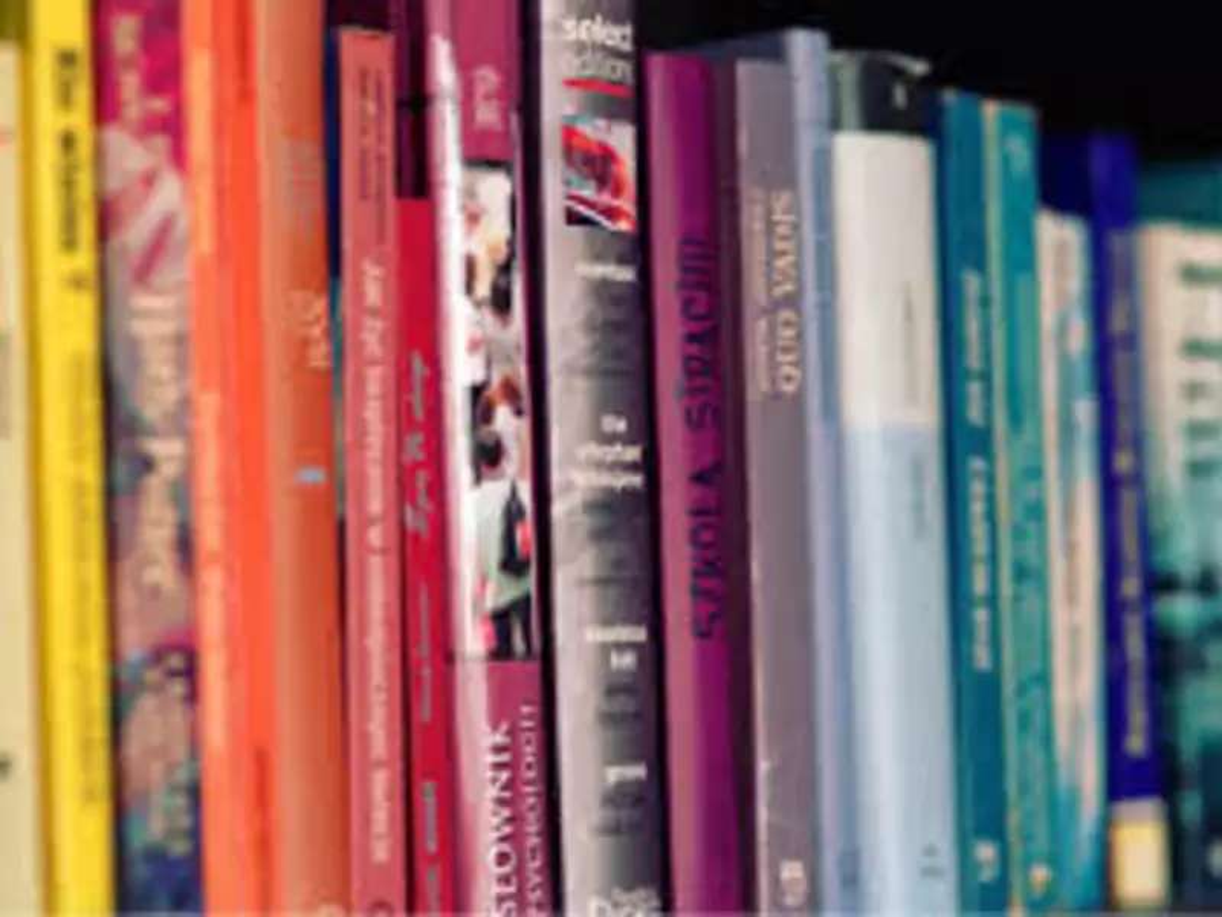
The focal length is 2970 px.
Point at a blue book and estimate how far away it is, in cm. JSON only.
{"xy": [1129, 605], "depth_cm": 70.9}
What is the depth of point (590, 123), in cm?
59.6
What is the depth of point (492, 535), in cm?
57.7
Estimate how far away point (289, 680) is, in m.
0.554
